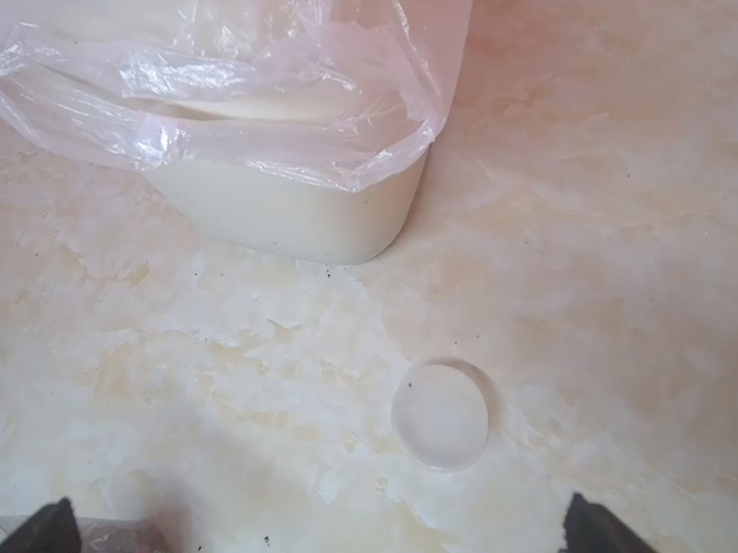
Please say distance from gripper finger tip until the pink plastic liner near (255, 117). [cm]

~12.7 centimeters.

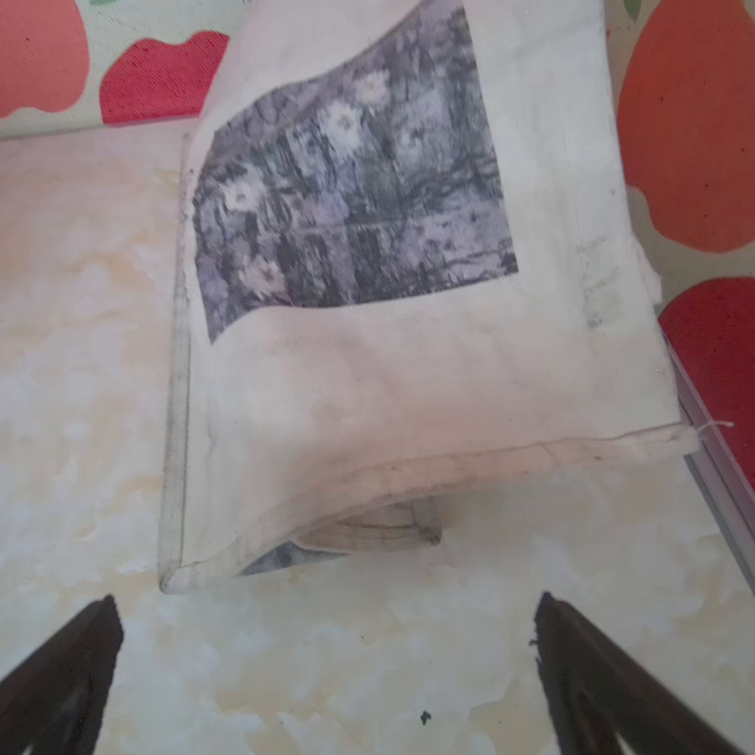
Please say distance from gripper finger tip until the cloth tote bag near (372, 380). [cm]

~11.0 centimeters.

